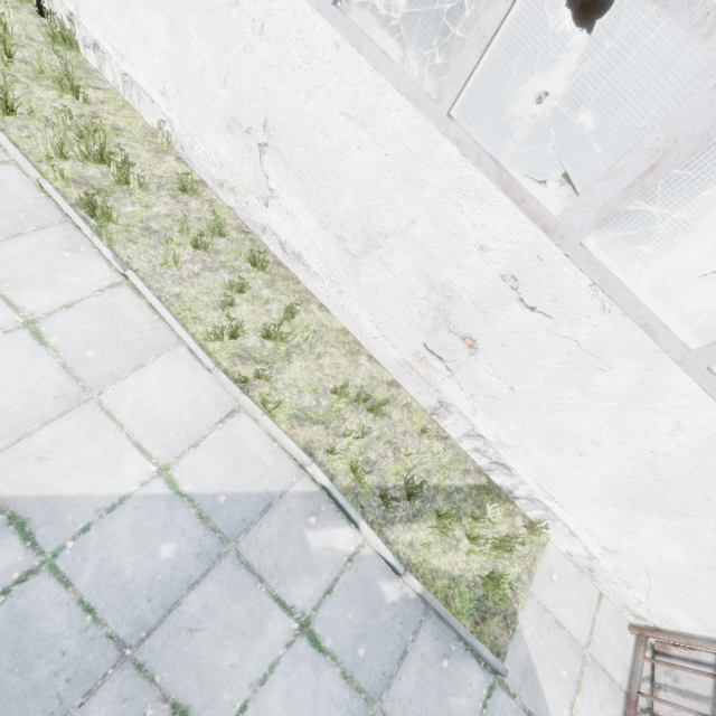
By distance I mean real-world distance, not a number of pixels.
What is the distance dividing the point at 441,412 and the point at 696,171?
1192 cm

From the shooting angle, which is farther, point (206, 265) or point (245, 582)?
point (206, 265)

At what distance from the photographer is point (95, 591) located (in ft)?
9.62

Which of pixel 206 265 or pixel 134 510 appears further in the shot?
pixel 206 265

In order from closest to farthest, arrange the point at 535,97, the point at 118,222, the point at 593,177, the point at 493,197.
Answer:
the point at 493,197 < the point at 118,222 < the point at 535,97 < the point at 593,177

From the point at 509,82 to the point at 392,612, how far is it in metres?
9.84

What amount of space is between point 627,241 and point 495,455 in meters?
8.98

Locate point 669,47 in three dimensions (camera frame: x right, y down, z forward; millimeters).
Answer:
(8309, -8279, 9547)

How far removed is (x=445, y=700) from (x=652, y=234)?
34.4 feet

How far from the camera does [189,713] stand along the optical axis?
282 cm

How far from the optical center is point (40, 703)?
258 centimetres

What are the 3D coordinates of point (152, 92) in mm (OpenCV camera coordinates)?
(-2757, -3569, 4809)

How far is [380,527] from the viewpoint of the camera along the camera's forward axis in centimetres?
405

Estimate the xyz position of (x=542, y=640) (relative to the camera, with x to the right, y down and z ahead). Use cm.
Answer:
(216, 332, 421)

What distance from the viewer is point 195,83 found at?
4.23 meters

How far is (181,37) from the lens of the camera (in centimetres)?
396

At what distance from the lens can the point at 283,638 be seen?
3271mm

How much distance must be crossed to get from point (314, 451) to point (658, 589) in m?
4.27

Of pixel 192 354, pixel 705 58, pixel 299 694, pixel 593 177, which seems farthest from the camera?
pixel 705 58

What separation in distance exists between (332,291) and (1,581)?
409 cm

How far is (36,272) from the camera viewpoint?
380 cm

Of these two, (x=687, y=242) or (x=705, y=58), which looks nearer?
(x=687, y=242)

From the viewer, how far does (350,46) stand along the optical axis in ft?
9.54
